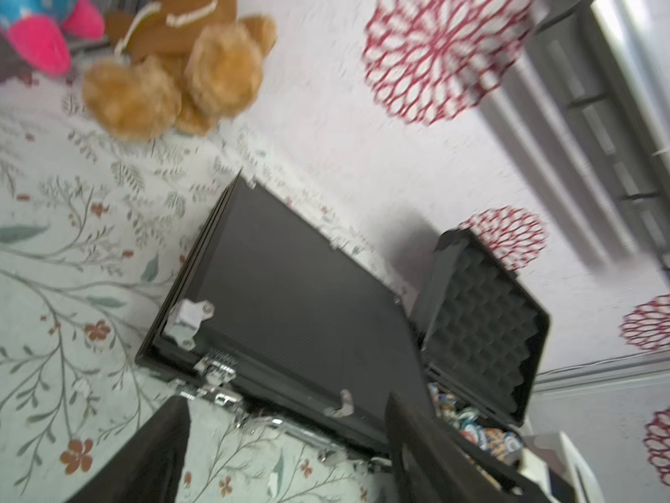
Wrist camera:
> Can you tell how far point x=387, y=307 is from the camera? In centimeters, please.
41.1 cm
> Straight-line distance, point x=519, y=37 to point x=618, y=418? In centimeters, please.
80.8 cm
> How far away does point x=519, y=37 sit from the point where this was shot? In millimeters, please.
400 mm
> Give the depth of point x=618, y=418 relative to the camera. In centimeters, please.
74.5 cm
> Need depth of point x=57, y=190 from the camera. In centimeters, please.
20.1 cm
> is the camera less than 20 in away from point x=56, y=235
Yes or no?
yes
